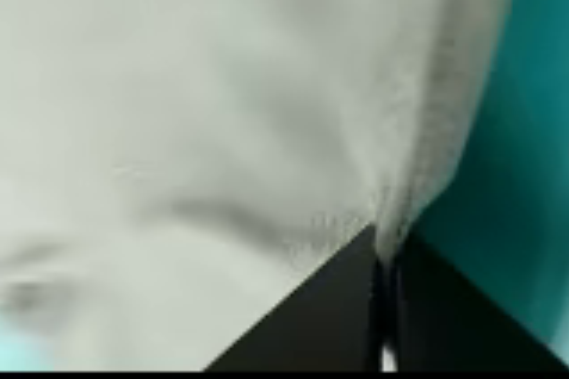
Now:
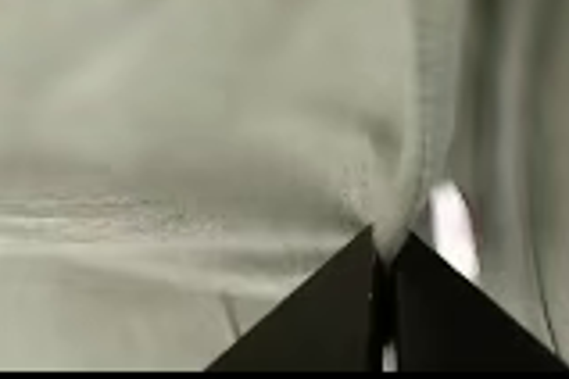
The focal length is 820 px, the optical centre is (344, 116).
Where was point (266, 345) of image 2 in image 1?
on the gripper
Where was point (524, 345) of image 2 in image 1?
on the gripper
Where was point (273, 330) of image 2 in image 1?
on the gripper
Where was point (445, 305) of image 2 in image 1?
on the gripper
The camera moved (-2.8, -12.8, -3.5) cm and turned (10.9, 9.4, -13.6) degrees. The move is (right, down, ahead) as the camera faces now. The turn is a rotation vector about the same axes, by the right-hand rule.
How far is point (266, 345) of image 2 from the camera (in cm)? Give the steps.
Match in image 1: it moves with the camera, so can't triangulate
Estimated depth ≈ 11.2 cm
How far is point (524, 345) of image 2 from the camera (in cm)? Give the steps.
Match in image 1: it moves with the camera, so can't triangulate
Estimated depth ≈ 11.1 cm
